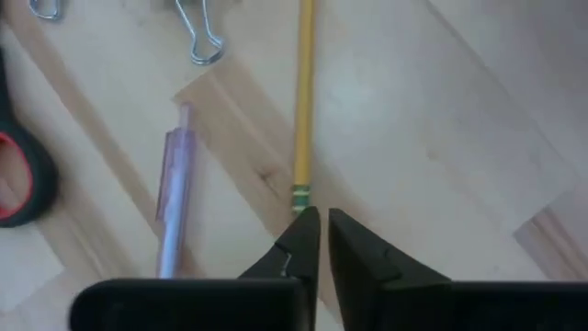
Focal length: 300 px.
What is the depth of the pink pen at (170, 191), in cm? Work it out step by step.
True span ≈ 1.5 cm
Edges: (160, 190), (189, 193)
Apparent span = √((189 - 160)² + (193 - 190)²) = 29 px
Depth = focal length × true span / apparent span = 300 × 1.5 / 29 = 15.5 cm
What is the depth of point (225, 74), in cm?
14.7
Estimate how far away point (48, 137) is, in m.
0.144
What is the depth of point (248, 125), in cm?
14.5
